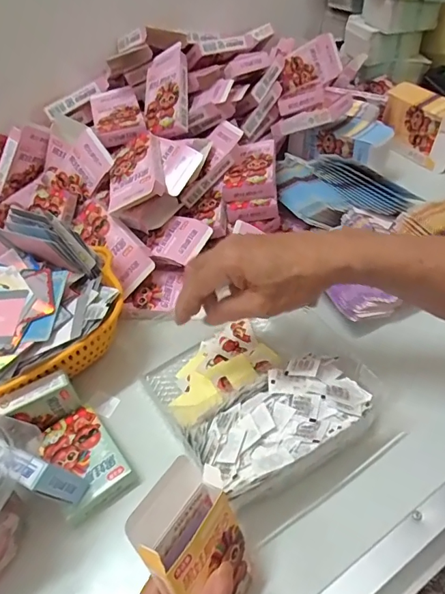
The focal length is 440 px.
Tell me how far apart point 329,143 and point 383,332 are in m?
0.336

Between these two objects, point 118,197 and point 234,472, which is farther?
point 118,197

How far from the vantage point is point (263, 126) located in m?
0.692

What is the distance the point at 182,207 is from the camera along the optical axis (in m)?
0.594

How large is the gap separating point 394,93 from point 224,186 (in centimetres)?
39.8

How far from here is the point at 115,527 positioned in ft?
1.276

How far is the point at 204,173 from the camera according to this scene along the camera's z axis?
591 mm

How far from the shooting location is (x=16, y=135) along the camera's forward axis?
602 mm

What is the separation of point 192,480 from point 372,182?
47.4cm

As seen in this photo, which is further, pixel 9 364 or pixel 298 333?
pixel 298 333

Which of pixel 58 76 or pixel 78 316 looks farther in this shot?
pixel 58 76

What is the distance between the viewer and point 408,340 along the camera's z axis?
19.59 inches

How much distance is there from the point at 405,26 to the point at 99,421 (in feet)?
2.840

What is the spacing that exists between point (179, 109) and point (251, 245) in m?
0.331

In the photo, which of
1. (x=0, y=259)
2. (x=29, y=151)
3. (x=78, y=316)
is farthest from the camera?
(x=29, y=151)

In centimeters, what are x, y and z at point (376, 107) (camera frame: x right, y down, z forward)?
(25.3, -31.2, 72.3)

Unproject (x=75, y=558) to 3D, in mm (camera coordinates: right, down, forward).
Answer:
(-126, 225, 377)

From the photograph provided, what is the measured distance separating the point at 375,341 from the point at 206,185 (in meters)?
0.293

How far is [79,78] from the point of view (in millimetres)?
670

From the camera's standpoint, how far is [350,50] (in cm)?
82.9

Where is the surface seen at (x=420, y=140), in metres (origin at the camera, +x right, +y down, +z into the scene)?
(0.334, -0.264, 0.743)

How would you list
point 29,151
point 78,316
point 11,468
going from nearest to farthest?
point 11,468 < point 78,316 < point 29,151

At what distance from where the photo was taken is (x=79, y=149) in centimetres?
59.2
